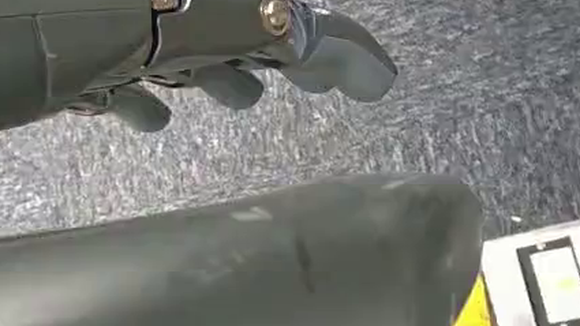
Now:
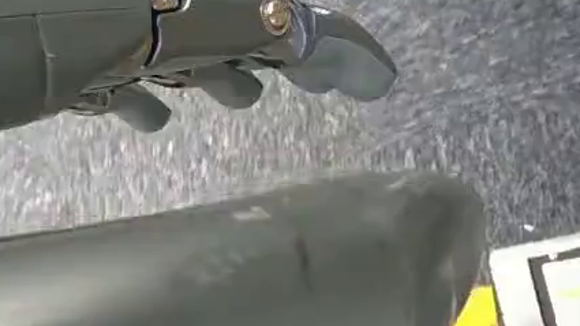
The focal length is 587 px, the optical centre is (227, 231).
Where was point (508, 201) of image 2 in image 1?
[495, 193]
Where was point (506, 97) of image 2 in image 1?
[491, 91]
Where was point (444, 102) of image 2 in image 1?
[430, 98]
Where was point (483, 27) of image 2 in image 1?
[467, 24]
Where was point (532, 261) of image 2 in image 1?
[521, 251]
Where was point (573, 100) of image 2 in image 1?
[557, 92]
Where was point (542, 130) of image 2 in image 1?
[527, 122]
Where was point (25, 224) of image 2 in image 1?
[15, 227]
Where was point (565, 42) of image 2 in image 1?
[547, 37]
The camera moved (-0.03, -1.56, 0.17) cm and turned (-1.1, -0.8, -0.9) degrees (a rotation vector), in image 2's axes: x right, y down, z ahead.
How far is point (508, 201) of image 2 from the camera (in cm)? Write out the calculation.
In image 1: (495, 193)
Lens distortion: small
With the camera's turn undone = (495, 193) rotated by (1.1, 0.8, 0.9) degrees = (506, 186)
Shift in y = 186 − 201 = -15 px
Pixels from centre = 186 − 231 = -45 px
Depth = (focal length × move down − pixels from centre × move ahead) / shift = (587 × (-1.56) − (-45) × 0.17) / (-15) = (-915.72 − (-7.65)) / (-15) = -908.07 / (-15) = 60.5 cm
